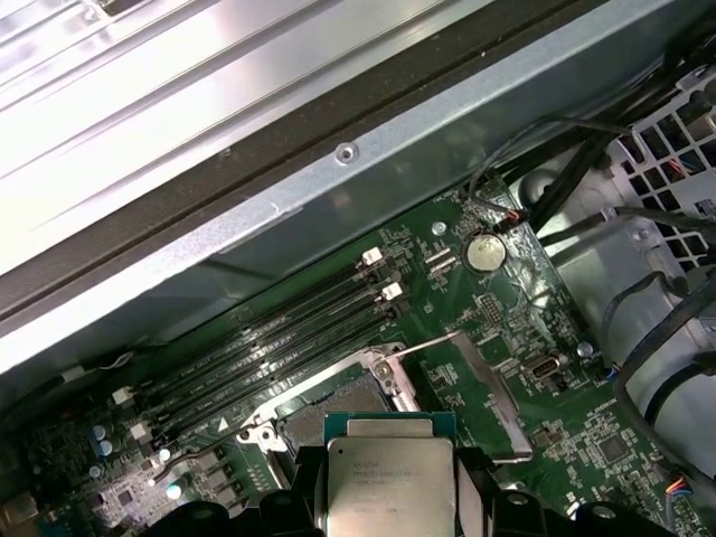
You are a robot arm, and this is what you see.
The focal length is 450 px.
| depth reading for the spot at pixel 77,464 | 24.1 cm |
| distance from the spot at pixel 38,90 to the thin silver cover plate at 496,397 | 33.2 cm |
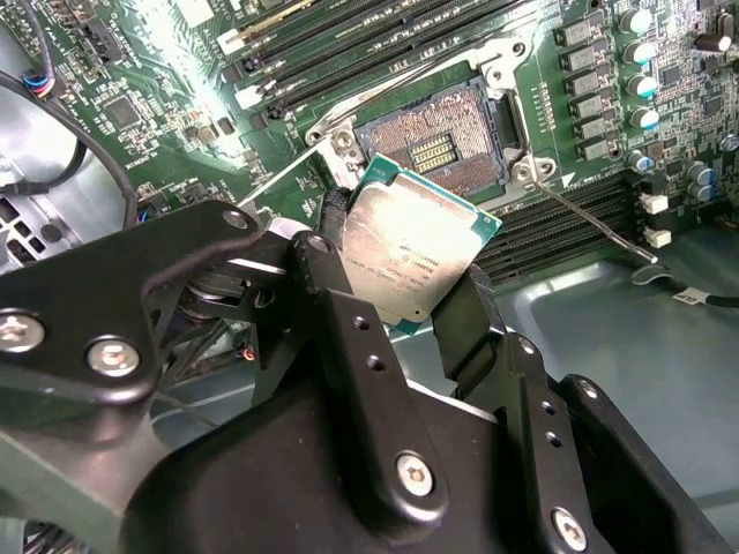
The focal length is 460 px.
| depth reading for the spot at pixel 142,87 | 19.5 cm |
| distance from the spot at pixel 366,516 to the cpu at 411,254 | 9.4 cm |
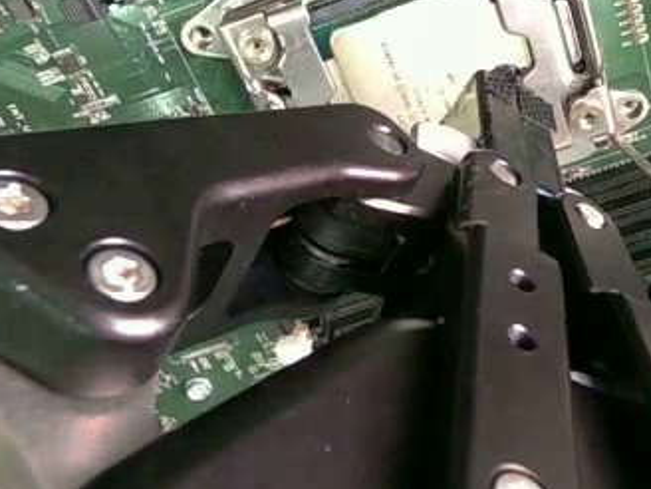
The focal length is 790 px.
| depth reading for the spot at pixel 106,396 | 7.8 cm |
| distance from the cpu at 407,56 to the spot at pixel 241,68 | 3.9 cm |
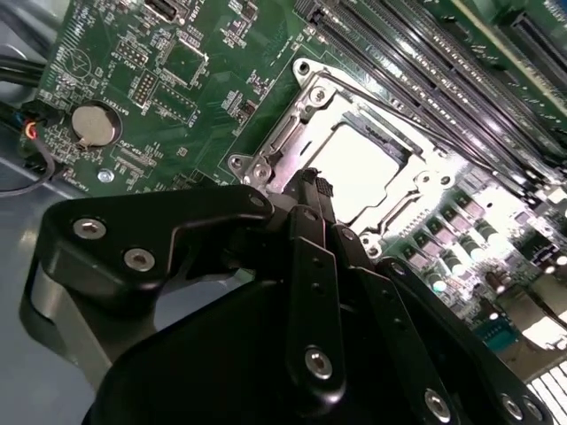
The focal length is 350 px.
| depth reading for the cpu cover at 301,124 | 16.4 cm |
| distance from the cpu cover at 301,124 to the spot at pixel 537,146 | 11.8 cm |
